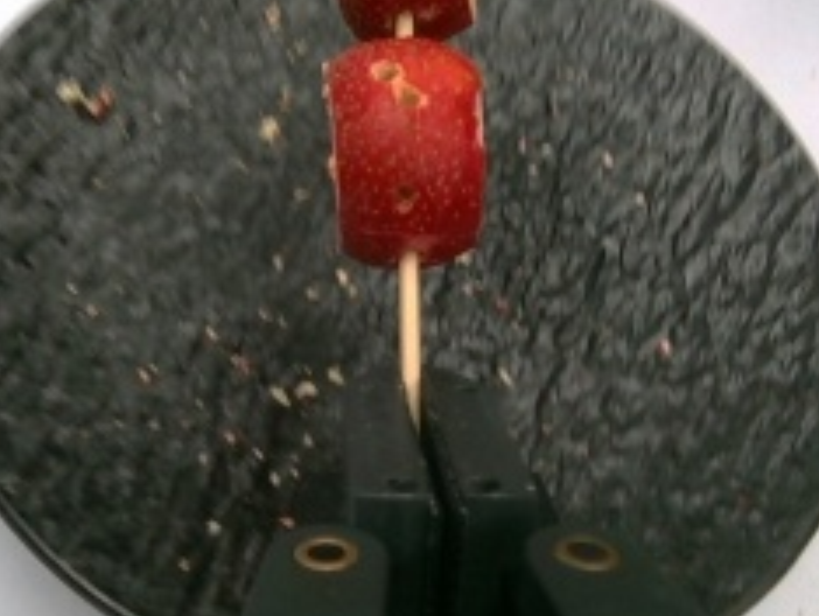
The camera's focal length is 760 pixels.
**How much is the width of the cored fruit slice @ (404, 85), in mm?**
19 millimeters

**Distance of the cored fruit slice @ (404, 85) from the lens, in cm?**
9.5 centimeters

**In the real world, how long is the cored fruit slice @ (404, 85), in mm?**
26 millimeters

